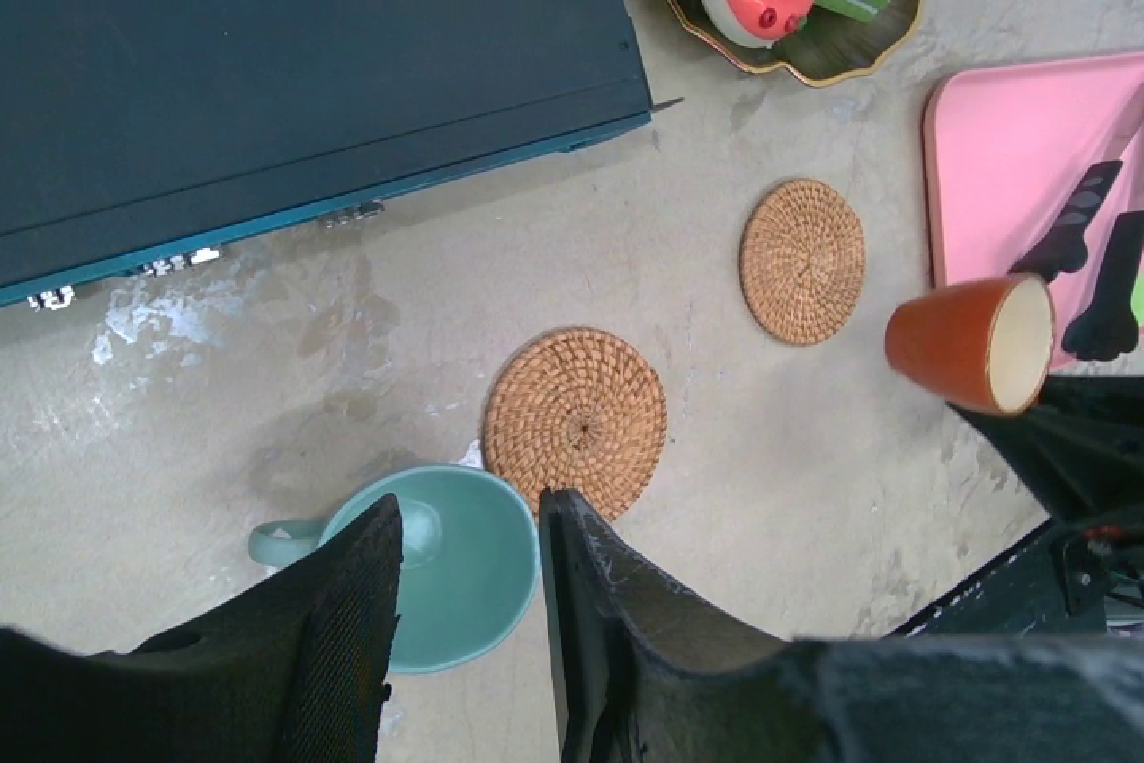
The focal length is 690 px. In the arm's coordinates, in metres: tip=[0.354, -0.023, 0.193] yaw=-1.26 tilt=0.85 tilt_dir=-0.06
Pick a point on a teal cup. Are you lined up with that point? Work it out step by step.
Teal cup: pixel (471, 544)
Going straight down, the gripper lands at: (349, 420)
Offset right in the picture ≈ 0.049 m
Offset up in the picture ≈ -0.054 m
Picture right, in the arm's axes = (cos(yaw), sin(yaw)) = (cos(-1.26), sin(-1.26)) = (0.306, -0.952)
Picture up, in the arm's axes = (-sin(yaw), cos(yaw)) = (0.952, 0.306)
Move = offset right * picture right + offset up * picture up = 0.049 * (0.306, -0.952) + (-0.054) * (0.952, 0.306) = (-0.036, -0.063) m
New position = tip + move = (0.354, -0.023) + (-0.036, -0.063) = (0.318, -0.086) m
Distance to move = sqrt((-0.036)^2 + (-0.063)^2) = 0.073 m
Lined up (within 0.02 m)? 0.073 >= 0.02, so no
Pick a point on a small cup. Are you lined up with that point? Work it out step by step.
Small cup: pixel (971, 333)
Going straight down, the gripper lands at: (349, 420)
Offset right in the picture ≈ 0.254 m
Offset up in the picture ≈ 0.040 m
Picture right, in the arm's axes = (cos(yaw), sin(yaw)) = (cos(-1.26), sin(-1.26)) = (0.306, -0.952)
Picture up, in the arm's axes = (-sin(yaw), cos(yaw)) = (0.952, 0.306)
Move = offset right * picture right + offset up * picture up = 0.254 * (0.306, -0.952) + 0.040 * (0.952, 0.306) = (0.116, -0.230) m
New position = tip + move = (0.354, -0.023) + (0.116, -0.230) = (0.470, -0.253) m
Distance to move = sqrt(0.116^2 + (-0.230)^2) = 0.258 m
Lined up (within 0.02 m)? 0.258 >= 0.02, so no
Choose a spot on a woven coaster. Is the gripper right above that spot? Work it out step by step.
Woven coaster: pixel (574, 420)
Going straight down, the gripper lands at: (349, 420)
Offset right in the picture ≈ 0.114 m
Offset up in the picture ≈ -0.004 m
Picture right, in the arm's axes = (cos(yaw), sin(yaw)) = (cos(-1.26), sin(-1.26)) = (0.306, -0.952)
Picture up, in the arm's axes = (-sin(yaw), cos(yaw)) = (0.952, 0.306)
Move = offset right * picture right + offset up * picture up = 0.114 * (0.306, -0.952) + (-0.004) * (0.952, 0.306) = (0.031, -0.110) m
New position = tip + move = (0.354, -0.023) + (0.031, -0.110) = (0.385, -0.133) m
Distance to move = sqrt(0.031^2 + (-0.110)^2) = 0.114 m
Lined up (within 0.02 m)? 0.114 >= 0.02, so no
